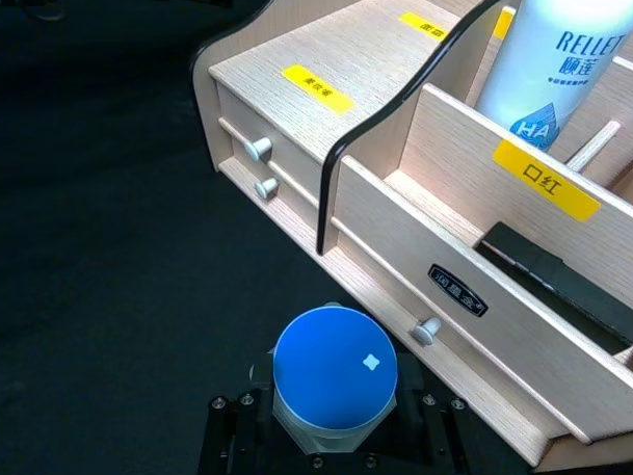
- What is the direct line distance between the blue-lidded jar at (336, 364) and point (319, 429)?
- Approx. 0.027 m.
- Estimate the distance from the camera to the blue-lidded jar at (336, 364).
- Approx. 0.169 m.
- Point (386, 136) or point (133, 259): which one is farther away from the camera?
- Point (133, 259).
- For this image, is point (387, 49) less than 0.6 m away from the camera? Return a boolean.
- True
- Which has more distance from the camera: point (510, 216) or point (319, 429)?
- Point (510, 216).
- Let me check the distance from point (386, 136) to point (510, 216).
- Approx. 0.076 m.
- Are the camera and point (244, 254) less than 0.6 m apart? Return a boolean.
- True
